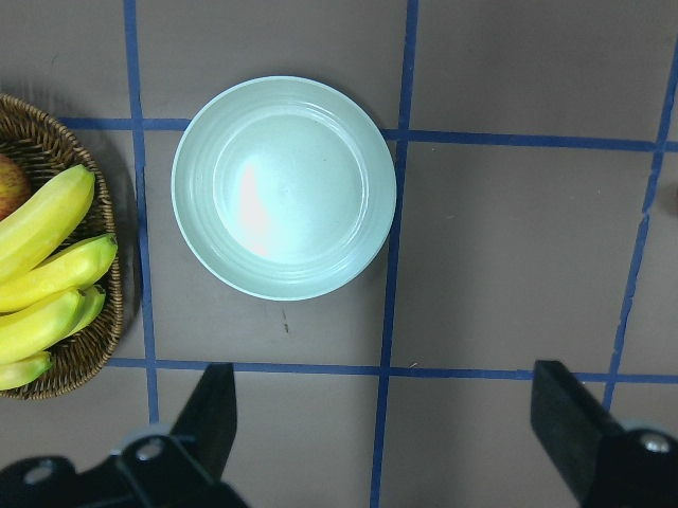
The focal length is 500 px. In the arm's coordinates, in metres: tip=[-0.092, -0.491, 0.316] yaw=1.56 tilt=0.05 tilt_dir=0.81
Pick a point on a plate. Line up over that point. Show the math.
Plate: pixel (283, 188)
Spot straight below the gripper: (355, 215)
Offset right in the picture ≈ -0.065 m
Offset up in the picture ≈ 0.026 m
Picture right, in the arm's axes = (cos(yaw), sin(yaw)) = (cos(1.56), sin(1.56)) = (0.011, 1.000)
Picture up, in the arm's axes = (-sin(yaw), cos(yaw)) = (-1.000, 0.011)
Move = offset right × picture right + offset up × picture up = -0.065 × (0.011, 1.000) + 0.026 × (-1.000, 0.011) = (-0.027, -0.065) m
Target = tip + move = (-0.092, -0.491) + (-0.027, -0.065) = (-0.119, -0.556) m
Length of the move = √((-0.027)² + (-0.065)²) = 0.070 m
Lined up before the move (within 0.02 m)? 0.070 ≥ 0.02, so no
